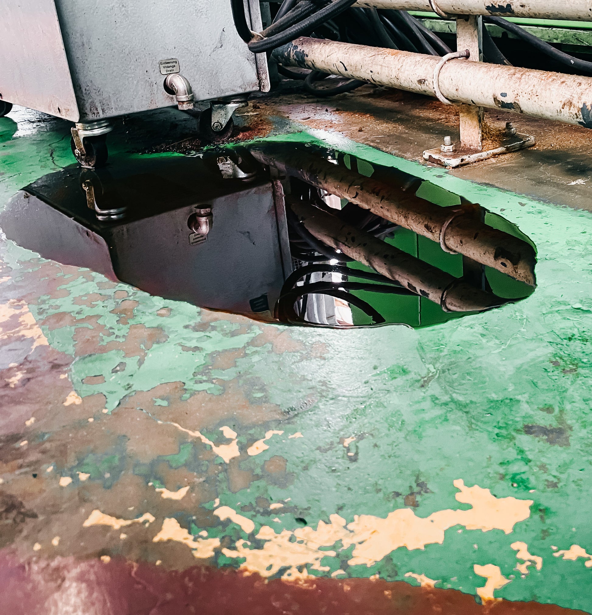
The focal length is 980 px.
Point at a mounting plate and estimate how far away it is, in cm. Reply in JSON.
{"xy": [476, 155], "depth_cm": 180.2}
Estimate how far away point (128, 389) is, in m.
1.232
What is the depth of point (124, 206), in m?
1.779
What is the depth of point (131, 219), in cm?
171.5
